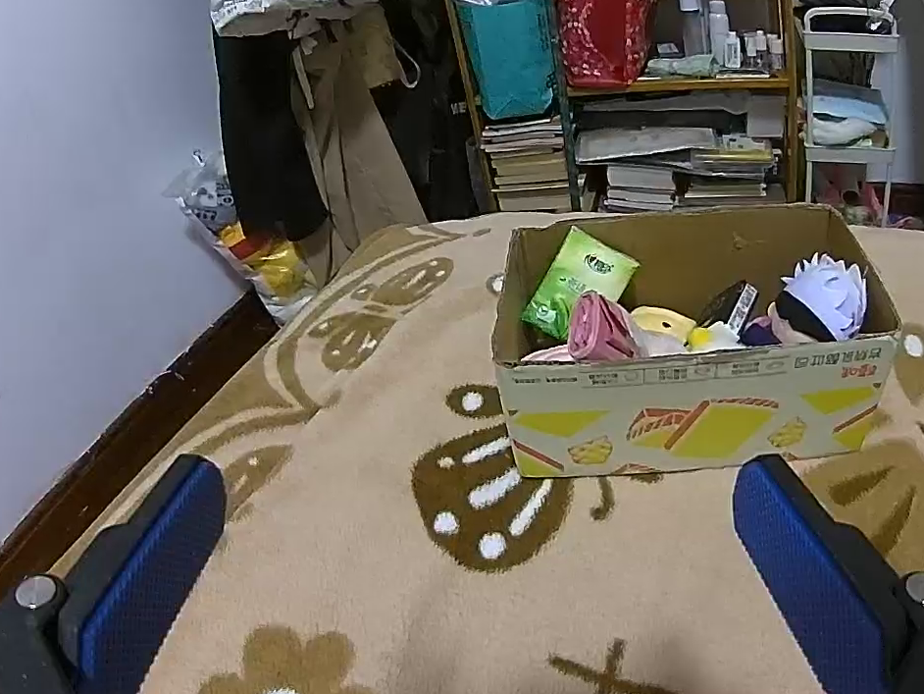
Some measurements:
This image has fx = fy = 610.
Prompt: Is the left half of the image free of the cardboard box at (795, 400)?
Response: yes

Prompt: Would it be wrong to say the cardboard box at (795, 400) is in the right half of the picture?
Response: no

